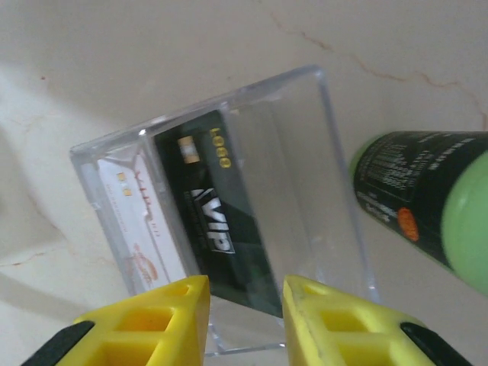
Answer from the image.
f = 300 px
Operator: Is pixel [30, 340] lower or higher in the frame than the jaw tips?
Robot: In the frame, pixel [30, 340] appears lower than the jaw tips.
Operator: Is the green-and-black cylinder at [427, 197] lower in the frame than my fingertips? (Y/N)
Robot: N.
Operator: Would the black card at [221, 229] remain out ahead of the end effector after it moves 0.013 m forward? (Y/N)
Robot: Y.
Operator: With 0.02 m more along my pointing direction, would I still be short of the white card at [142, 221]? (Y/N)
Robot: Y.
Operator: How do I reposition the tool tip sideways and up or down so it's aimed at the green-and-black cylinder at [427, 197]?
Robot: Correction is 0.057 m right and 0.026 m up.
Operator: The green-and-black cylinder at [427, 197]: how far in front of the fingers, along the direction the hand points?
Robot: The green-and-black cylinder at [427, 197] is 0.013 m ahead.
